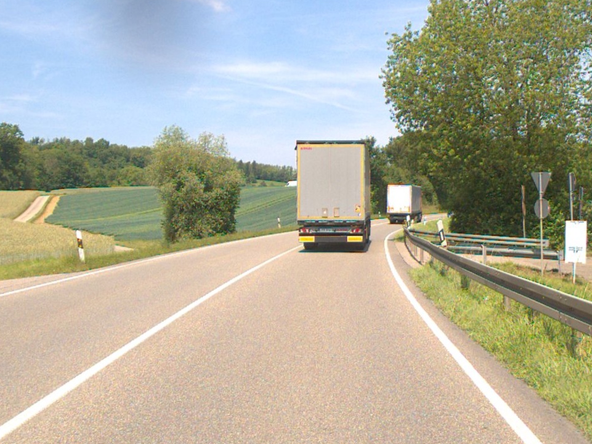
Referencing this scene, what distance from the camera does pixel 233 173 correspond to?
7612 cm

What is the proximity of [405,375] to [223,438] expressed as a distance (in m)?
3.01

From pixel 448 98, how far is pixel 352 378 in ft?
126

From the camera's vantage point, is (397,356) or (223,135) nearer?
(397,356)

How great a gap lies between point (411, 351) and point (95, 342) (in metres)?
3.70

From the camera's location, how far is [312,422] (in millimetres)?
7299

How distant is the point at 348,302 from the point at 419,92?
33503mm

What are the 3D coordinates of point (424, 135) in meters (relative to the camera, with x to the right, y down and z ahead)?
(6.52, -4.19, 50.27)

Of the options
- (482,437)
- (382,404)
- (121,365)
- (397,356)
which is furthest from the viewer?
(397,356)

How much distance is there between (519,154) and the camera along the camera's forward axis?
45044 mm

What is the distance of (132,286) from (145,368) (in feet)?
35.7

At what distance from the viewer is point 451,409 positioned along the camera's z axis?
7872 millimetres

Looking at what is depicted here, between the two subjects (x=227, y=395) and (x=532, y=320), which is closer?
(x=227, y=395)

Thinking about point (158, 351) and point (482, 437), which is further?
point (158, 351)

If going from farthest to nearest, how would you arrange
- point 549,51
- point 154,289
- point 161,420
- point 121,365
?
1. point 549,51
2. point 154,289
3. point 121,365
4. point 161,420

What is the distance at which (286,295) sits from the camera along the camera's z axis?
1832 cm

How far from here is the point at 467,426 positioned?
723 cm

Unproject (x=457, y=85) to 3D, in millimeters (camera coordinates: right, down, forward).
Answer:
(8026, -6471, 49165)

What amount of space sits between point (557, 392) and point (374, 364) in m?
2.28

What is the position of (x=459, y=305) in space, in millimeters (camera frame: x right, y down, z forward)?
(2588, 1262, 15656)

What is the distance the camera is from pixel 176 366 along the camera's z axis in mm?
9910

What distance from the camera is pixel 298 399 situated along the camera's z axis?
326 inches

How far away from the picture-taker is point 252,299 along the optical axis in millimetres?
17580
